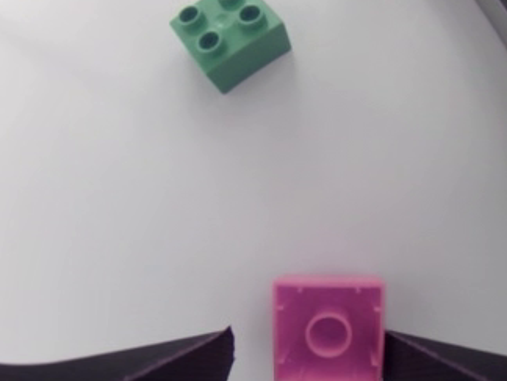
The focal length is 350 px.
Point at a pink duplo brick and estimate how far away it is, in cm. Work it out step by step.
Position in the image: (327, 304)
Edge pixels: (274, 331), (382, 331)
Size in the image = 382 - 274 = 108 px
True size: about 3.0 cm
Depth = focal length * true size / size in the image = 350 * 3.0 / 108 = 9.7 cm
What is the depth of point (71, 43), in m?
0.129
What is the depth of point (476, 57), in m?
0.110
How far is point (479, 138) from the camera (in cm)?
11.1
